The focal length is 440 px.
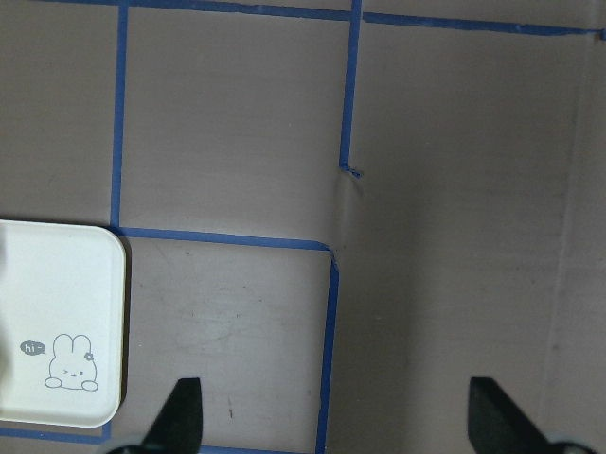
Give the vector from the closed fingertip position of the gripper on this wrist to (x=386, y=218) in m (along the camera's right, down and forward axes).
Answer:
(0.074, -0.069, 0.308)

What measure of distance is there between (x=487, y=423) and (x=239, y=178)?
1.231 ft

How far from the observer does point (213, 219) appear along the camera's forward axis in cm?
47.2

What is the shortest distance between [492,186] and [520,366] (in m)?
0.199

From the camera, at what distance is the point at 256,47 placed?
0.456 metres

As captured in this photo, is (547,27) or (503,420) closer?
(503,420)

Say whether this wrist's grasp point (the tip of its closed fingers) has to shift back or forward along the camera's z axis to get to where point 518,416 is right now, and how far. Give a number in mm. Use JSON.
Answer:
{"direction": "back", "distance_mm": 40}

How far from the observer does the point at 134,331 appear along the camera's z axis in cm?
48.3

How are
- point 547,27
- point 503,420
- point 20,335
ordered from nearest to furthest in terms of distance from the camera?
point 503,420 < point 547,27 < point 20,335

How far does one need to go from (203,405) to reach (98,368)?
0.401 ft

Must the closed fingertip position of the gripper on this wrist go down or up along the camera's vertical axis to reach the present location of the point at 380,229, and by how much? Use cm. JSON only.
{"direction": "up", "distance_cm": 5.7}

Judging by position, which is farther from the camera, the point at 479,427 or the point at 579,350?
the point at 579,350

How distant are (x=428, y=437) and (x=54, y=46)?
58.3 centimetres

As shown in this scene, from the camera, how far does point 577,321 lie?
0.475 metres

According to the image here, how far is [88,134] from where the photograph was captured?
1.529 ft

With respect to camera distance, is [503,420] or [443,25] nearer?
[503,420]

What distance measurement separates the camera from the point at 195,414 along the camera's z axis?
0.137 m

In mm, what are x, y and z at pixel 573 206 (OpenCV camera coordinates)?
(284, -24, 465)

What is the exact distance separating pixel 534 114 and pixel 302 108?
0.242 metres

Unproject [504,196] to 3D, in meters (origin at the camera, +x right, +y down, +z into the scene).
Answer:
(0.210, -0.035, 0.465)

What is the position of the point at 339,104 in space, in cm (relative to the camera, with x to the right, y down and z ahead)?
(3.6, -13.0, 45.9)

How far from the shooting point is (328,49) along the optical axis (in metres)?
0.455

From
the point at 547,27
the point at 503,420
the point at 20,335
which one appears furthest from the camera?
the point at 20,335

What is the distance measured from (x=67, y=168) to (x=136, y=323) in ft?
0.600

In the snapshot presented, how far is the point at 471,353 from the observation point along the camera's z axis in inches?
18.86

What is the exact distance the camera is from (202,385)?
48.7 cm

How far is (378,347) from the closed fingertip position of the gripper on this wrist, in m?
0.335
